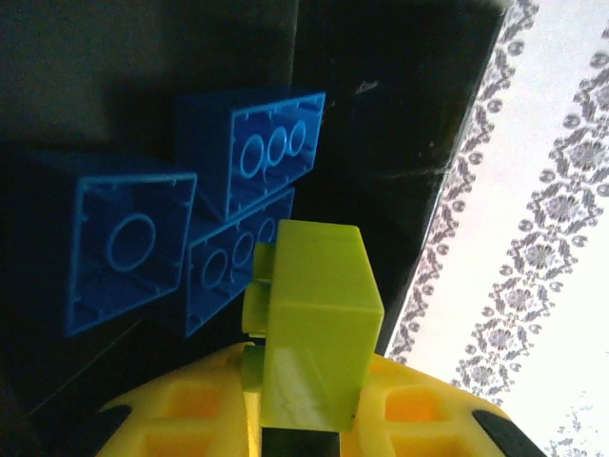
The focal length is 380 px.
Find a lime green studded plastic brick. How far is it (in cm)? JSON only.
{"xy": [314, 304], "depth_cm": 6.5}
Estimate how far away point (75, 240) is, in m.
0.068
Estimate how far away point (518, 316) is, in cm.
46.2
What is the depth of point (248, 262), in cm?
14.2
